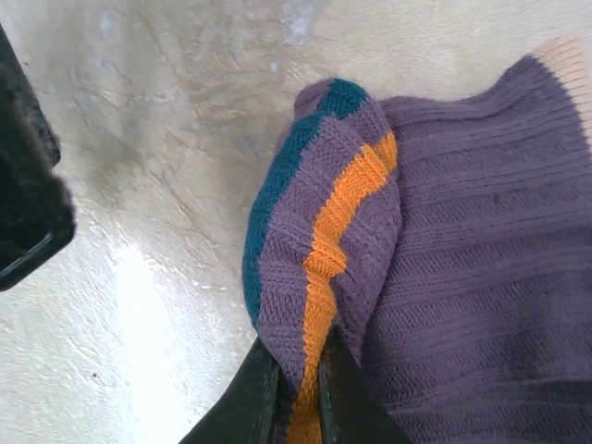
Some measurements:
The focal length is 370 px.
* **depth to the point at x=366, y=427 (millimeters):** 50
* **depth to the point at x=446, y=402 (millimeters):** 94
* **depth to the point at x=265, y=234 (millimeters):** 78
